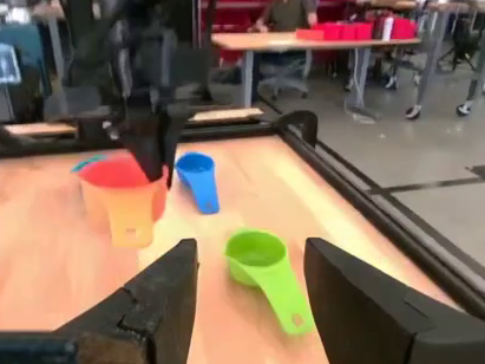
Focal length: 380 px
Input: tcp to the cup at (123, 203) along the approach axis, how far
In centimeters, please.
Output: 18.9 centimeters
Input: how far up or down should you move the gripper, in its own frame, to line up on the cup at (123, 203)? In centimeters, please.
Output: 6.5 centimeters down
